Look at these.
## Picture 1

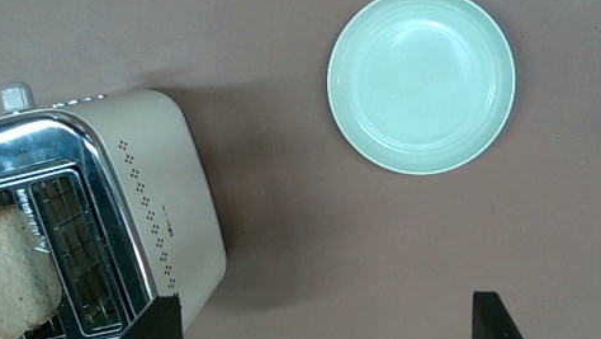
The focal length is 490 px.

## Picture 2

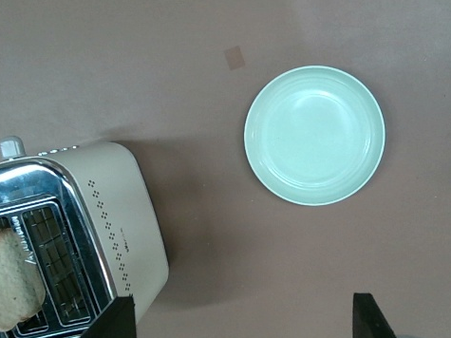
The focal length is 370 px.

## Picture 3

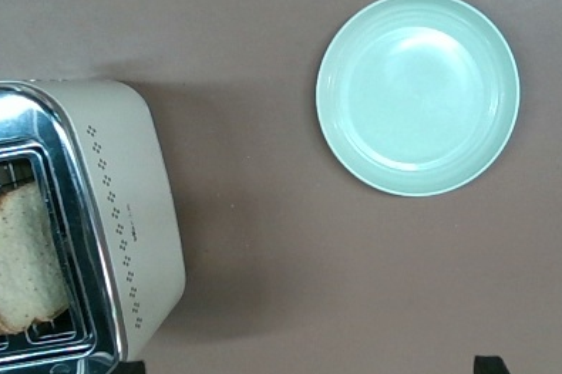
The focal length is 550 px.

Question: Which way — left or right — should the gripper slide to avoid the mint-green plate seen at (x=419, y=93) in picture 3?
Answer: left

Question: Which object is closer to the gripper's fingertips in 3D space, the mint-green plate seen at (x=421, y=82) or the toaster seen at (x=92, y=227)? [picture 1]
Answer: the toaster

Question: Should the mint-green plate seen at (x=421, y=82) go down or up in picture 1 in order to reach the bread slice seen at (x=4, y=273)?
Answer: down

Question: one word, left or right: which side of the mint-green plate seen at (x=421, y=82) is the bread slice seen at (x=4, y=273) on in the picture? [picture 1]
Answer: left

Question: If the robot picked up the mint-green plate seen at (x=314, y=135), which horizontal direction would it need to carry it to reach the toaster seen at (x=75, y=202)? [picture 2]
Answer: left

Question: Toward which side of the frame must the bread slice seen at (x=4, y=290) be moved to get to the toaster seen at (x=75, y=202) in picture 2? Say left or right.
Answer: right

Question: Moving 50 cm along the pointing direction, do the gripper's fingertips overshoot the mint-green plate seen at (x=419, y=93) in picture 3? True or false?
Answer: true

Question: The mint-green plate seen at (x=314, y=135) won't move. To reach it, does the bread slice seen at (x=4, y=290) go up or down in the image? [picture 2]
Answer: up

